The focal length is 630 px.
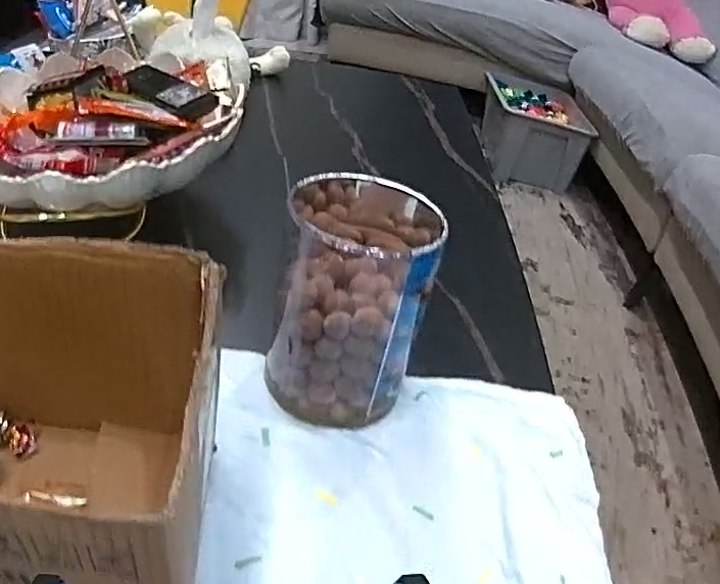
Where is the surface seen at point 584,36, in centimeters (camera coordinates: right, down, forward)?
(71.0, -79.8, 174.3)

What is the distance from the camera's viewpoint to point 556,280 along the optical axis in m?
1.376

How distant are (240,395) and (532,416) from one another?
8.65 inches

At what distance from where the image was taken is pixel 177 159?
467 millimetres

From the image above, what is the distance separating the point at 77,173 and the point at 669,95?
1415mm

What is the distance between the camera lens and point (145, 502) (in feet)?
1.098

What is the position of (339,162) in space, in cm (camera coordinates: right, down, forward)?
(-2.0, -15.2, 73.5)

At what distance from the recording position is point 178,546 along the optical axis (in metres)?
0.208

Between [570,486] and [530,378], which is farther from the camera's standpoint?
[530,378]

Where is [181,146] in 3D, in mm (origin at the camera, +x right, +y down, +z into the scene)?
(-140, -123, 493)

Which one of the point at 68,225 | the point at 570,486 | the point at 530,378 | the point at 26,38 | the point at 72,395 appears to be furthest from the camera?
the point at 26,38

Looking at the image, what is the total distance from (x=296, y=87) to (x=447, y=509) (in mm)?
705

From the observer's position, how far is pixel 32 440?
349 millimetres

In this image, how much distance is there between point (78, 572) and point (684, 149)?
1.301 meters

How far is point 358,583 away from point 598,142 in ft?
4.972

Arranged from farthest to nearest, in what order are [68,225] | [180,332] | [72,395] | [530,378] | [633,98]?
1. [633,98]
2. [68,225]
3. [530,378]
4. [72,395]
5. [180,332]

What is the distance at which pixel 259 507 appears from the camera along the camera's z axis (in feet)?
1.181

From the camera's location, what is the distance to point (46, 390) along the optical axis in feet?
1.136

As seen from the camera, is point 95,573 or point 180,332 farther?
point 180,332

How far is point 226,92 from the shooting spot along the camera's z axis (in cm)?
56.2

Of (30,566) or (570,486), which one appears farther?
(570,486)

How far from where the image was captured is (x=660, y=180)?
1.207 meters

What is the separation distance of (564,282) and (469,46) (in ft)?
2.611
